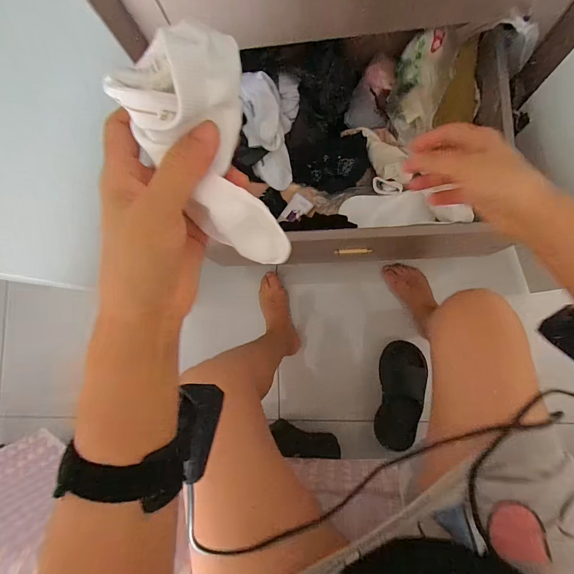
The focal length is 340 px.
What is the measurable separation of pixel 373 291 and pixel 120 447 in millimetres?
1210

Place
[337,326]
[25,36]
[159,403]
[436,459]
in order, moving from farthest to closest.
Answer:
1. [337,326]
2. [25,36]
3. [436,459]
4. [159,403]

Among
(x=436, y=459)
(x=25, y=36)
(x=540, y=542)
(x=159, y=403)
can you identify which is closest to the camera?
(x=159, y=403)

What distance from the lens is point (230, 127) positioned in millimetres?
186

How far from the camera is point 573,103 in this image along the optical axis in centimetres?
54.6

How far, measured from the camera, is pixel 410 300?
2.711 feet

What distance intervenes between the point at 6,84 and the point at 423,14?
28.31 inches

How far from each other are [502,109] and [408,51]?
21.7 centimetres

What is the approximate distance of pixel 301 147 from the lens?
2.388 feet

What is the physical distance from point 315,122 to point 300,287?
79.3cm

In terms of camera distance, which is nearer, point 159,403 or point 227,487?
point 159,403

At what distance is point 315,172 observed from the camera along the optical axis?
735 mm

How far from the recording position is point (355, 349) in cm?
138.6

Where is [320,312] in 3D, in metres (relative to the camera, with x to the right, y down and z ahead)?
(0.141, 0.108, 1.420)

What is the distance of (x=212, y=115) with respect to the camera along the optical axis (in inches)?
6.80

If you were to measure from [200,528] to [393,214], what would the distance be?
0.62 metres

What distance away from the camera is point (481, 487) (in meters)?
0.34

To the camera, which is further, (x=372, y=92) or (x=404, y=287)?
(x=404, y=287)

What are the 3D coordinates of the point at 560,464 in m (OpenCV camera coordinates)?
(0.270, 0.175, 0.334)

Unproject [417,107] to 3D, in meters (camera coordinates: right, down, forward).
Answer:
(0.258, -0.356, 0.672)

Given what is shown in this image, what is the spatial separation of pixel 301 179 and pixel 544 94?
459 millimetres

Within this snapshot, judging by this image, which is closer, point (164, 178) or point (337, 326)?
point (164, 178)

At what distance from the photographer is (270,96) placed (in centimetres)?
66.0
